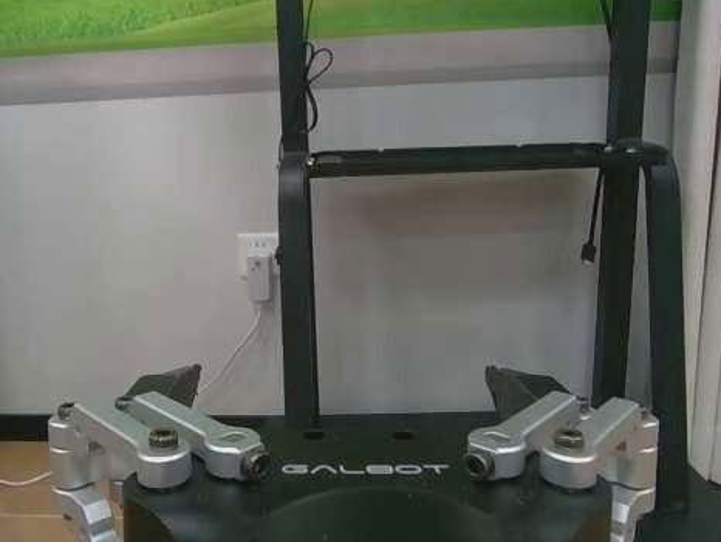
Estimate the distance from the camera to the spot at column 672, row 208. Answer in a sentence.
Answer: The distance from the camera to the spot at column 672, row 208 comes out to 85.7 centimeters.
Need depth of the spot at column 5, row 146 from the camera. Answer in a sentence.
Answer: The scene depth at the spot at column 5, row 146 is 107.4 centimeters.
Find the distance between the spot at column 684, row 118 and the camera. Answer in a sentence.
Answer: Looking through the camera, the spot at column 684, row 118 is about 97.1 centimeters away.
